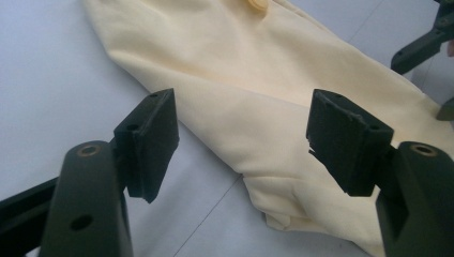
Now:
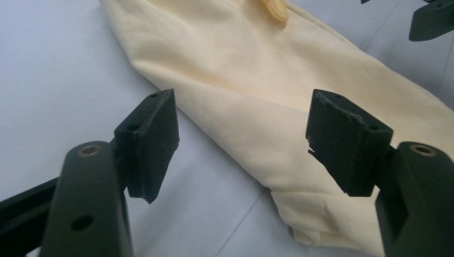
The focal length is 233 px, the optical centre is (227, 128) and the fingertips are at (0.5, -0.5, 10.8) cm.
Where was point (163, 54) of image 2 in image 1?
[138, 43]
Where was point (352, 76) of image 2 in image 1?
[331, 63]
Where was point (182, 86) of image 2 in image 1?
[157, 75]
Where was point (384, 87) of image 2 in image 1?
[361, 72]
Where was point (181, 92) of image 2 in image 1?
[156, 81]
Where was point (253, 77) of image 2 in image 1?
[231, 66]
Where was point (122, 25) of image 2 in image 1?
[97, 15]
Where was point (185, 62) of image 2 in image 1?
[160, 52]
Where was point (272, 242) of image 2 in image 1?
[244, 227]
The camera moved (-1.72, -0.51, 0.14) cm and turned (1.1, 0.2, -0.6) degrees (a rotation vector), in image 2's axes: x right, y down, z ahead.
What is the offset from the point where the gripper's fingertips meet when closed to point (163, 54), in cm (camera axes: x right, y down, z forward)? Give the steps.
Match in image 1: (138, 43)
Lens distortion: small
Corrected for the turn = (138, 43) rotated by (-1.1, -0.2, 0.6) degrees = (139, 47)
Parallax in x = 139 - 163 = -24 px
Pixels from centre = 139 - 227 = -88 px
Depth = (focal length × move right - pixels from centre × move ahead) / parallax = (233 × (-1.72) - (-88) × 0.14) / (-24) = (-400.76 - (-12.32)) / (-24) = -388.44 / (-24) = 16.2 cm
Right of the camera = (x - centre x) × depth / focal length = (163 - 227) × 16.2 / 233 = -4.4 cm
Down from the camera = (y - centre y) × depth / focal length = (54 - 128) × 16.2 / 233 = -5.1 cm
Offset = (right, down, depth) - fingertips = (-4.4, -5.1, 16.2) - (0.5, -0.5, 10.8) = (-4.9, -4.6, 5.4) cm
Would closing now pinch that exact spot? no
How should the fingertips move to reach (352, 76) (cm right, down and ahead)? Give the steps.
Match in image 1: (331, 63)
Lens distortion: small
Corrected for the turn = (331, 63) rotated by (-1.1, -0.2, 0.6) degrees = (330, 69)
Parallax in x = 330 - 352 = -22 px
Pixels from centre = 330 - 227 = 103 px
Depth = (focal length × move right - pixels from centre × move ahead) / parallax = (233 × (-1.72) - 103 × 0.14) / (-22) = (-400.76 - 14.42) / (-22) = -415.18 / (-22) = 18.9 cm
Right of the camera ≈ 10.3 cm
Down from the camera ≈ -4.3 cm
Offset = (right, down, depth) - fingertips = (10.3, -4.3, 18.9) - (0.5, -0.5, 10.8) = (9.8, -3.8, 8.1) cm
Would closing now pinch that exact spot? no
